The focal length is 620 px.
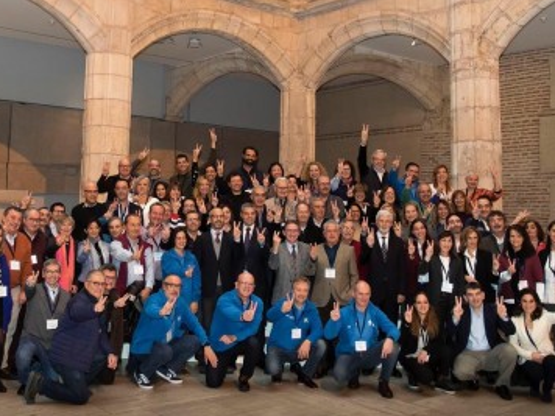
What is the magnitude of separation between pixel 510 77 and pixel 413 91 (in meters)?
1.86

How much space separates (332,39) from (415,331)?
620 cm

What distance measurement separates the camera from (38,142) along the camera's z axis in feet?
38.2

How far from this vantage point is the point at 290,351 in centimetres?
580

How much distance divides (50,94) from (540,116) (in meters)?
9.38

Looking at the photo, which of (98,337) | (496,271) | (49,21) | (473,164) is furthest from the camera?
(49,21)

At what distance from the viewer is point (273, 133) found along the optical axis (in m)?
15.3

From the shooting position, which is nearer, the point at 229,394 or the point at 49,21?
the point at 229,394

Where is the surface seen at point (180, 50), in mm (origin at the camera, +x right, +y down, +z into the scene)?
(-1950, -3135, 12314)

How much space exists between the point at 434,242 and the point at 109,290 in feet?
10.6

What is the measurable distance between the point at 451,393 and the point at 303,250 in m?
1.89

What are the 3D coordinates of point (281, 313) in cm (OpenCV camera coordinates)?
(3, 98, 578)

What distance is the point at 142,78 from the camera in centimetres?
1333

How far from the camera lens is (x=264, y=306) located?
6.44 m

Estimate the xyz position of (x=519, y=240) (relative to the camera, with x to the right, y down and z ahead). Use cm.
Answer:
(230, 31, 614)

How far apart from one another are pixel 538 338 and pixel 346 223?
2001 mm

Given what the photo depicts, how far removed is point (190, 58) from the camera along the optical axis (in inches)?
509

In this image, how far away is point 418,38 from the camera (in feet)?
31.7

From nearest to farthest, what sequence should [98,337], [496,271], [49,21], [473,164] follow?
[98,337] → [496,271] → [473,164] → [49,21]

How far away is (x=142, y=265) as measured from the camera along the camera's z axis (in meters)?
5.95

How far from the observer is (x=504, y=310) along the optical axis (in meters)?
5.80

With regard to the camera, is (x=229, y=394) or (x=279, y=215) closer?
(x=229, y=394)
